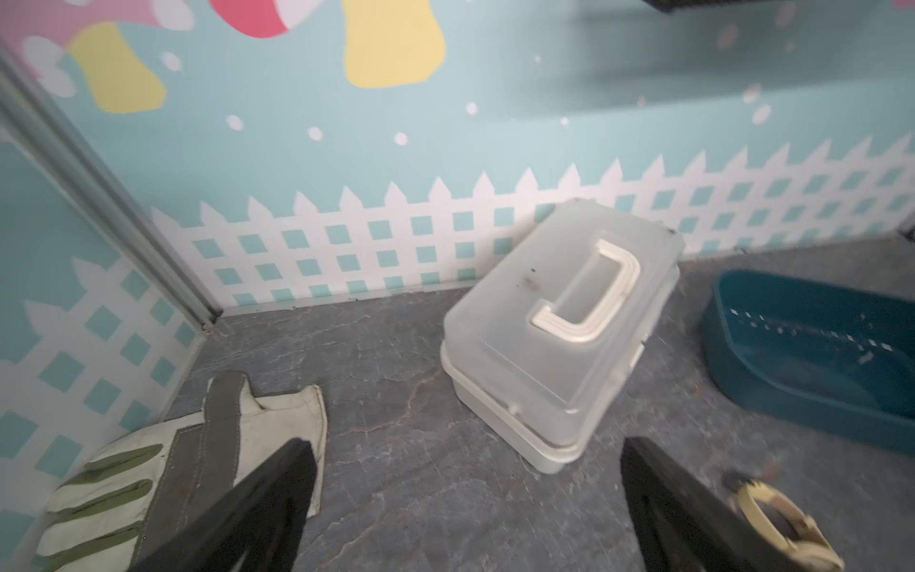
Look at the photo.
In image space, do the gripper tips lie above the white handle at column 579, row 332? No
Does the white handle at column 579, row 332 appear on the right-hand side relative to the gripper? Yes
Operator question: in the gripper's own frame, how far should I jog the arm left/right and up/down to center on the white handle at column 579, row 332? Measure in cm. Right 10.2 cm; down 7.6 cm
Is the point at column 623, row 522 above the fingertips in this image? No
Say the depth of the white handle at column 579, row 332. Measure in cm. Around 27.6 cm
